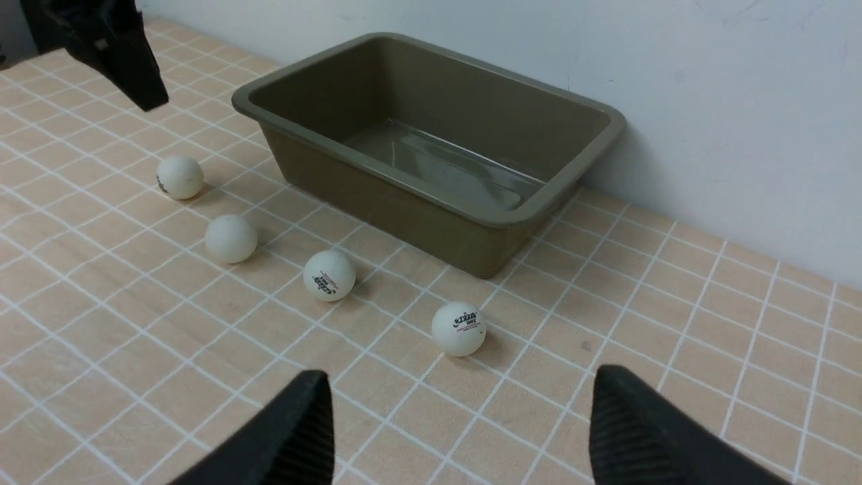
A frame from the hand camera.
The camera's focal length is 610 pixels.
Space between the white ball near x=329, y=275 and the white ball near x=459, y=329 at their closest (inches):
3
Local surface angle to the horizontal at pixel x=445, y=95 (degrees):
81
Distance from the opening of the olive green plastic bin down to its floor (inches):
4
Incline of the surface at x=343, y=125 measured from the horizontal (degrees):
77
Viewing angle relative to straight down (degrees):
51
